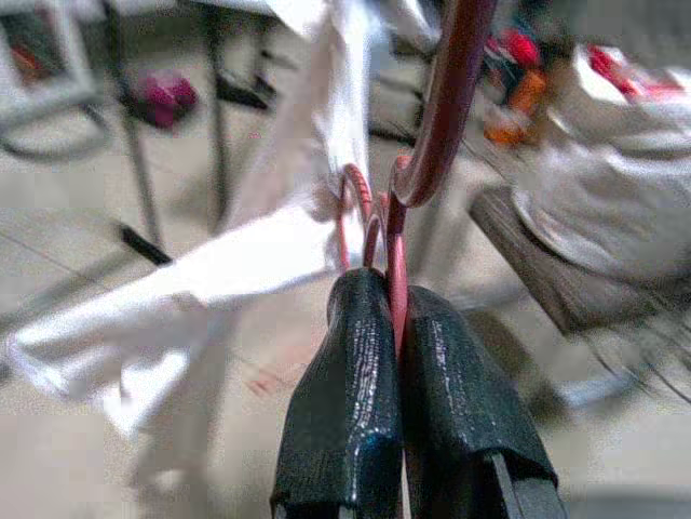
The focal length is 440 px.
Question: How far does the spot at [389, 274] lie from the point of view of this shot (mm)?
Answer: Maybe 89 mm.

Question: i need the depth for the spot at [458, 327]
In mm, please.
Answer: 72 mm from the camera.

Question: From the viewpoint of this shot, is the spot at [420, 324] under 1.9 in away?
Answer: no

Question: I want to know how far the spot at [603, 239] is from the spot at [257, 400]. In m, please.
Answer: 0.769 m

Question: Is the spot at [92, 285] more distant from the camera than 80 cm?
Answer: yes

